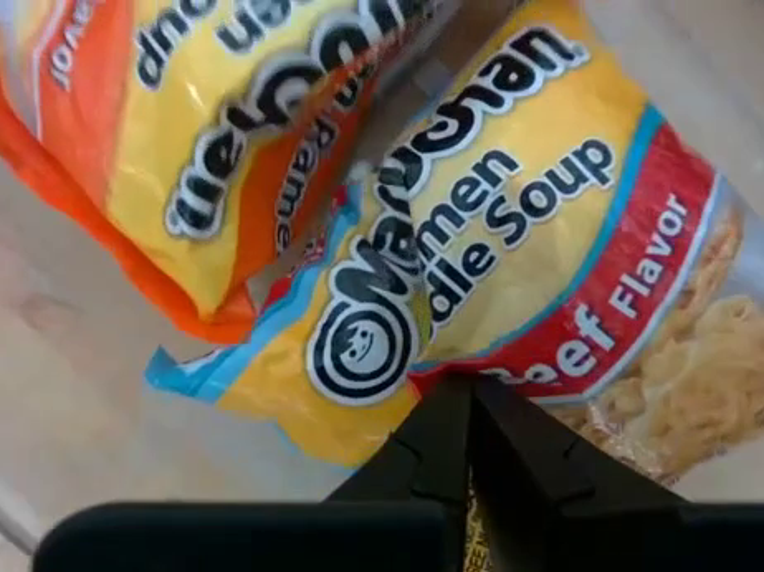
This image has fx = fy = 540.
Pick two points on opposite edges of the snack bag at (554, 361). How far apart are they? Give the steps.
True span ≈ 8.6 cm
Edge pixels: (372, 171), (668, 480)
Span in the image = √((668 - 372)² + (480 - 171)²) = 428 px
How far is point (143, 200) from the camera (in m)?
0.098
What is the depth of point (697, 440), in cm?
10.6
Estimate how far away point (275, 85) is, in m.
0.091
